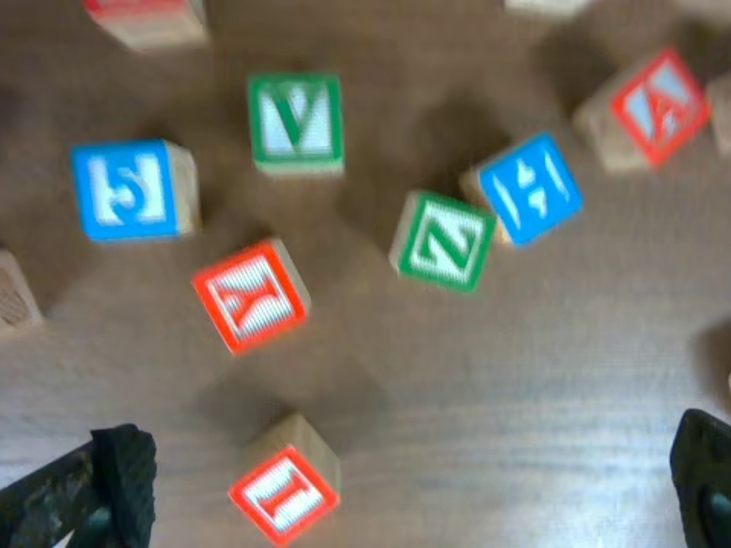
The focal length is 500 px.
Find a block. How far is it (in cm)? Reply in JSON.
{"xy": [134, 175], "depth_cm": 16.2}
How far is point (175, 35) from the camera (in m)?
0.179
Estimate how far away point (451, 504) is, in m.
0.224
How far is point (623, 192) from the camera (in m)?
0.214
